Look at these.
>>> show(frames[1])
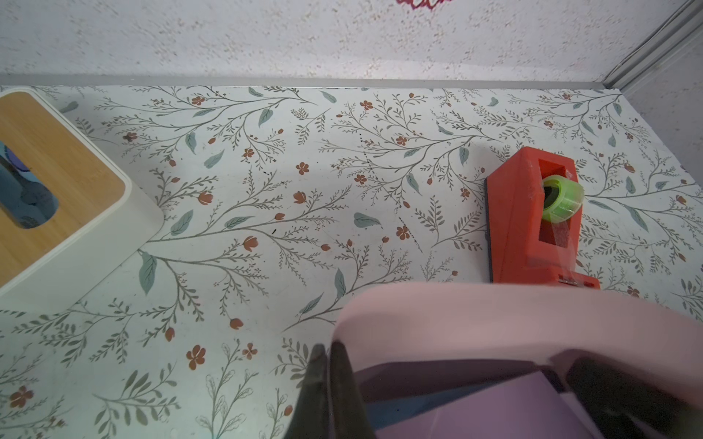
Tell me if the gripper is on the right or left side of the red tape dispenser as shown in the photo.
Left.
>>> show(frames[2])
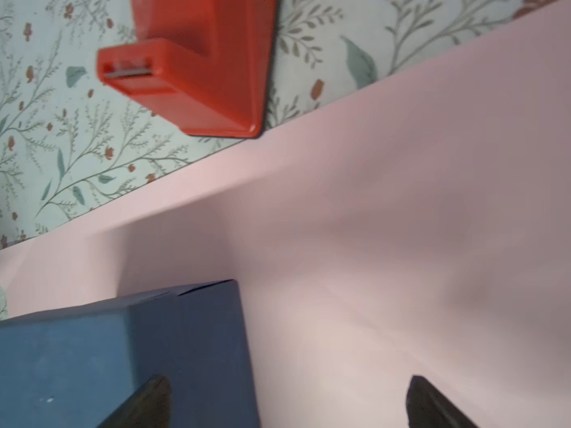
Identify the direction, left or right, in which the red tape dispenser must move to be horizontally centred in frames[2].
Right.
